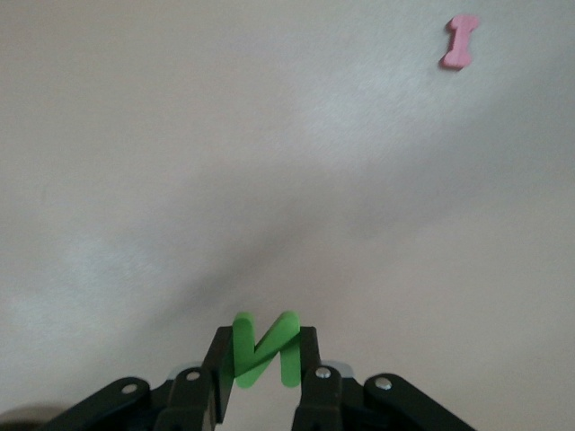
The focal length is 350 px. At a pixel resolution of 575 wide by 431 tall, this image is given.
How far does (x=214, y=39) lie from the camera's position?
246 millimetres

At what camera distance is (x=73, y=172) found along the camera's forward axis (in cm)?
26.6

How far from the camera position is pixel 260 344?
14.6 cm

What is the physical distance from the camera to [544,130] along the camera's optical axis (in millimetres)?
244

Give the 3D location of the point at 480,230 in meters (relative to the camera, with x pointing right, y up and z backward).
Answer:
(0.142, -0.010, -0.258)

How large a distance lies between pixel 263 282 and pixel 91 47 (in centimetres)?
21.6

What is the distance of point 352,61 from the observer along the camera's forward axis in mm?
244

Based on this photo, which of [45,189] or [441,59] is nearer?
[441,59]

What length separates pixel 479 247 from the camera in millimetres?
260

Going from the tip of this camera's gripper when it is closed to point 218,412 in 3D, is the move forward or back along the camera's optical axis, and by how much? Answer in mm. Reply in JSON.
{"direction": "back", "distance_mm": 40}

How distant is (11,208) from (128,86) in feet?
0.450

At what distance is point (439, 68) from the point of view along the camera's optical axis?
0.242m

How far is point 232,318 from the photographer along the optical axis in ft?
0.915

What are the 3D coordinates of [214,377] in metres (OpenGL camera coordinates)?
(-0.026, -0.056, -0.121)

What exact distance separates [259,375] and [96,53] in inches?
9.80

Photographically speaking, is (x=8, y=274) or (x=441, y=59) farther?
(x=8, y=274)

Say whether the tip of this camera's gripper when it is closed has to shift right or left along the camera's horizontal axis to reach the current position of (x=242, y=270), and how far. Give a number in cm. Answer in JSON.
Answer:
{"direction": "left", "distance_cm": 2.6}

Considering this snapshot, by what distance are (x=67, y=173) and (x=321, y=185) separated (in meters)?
0.195

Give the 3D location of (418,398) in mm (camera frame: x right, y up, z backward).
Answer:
(38, -53, -101)

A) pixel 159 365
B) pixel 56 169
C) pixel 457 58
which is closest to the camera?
pixel 457 58

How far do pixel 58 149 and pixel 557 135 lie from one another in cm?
36.7

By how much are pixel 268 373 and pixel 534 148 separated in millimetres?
265

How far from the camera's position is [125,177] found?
0.264 meters

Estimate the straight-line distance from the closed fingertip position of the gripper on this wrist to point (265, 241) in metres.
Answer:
0.112

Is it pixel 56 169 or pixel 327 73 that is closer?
pixel 327 73

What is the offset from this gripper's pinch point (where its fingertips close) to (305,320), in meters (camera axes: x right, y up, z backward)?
(0.024, -0.022, -0.112)

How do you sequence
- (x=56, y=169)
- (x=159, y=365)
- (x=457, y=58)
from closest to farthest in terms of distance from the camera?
(x=457, y=58) < (x=56, y=169) < (x=159, y=365)
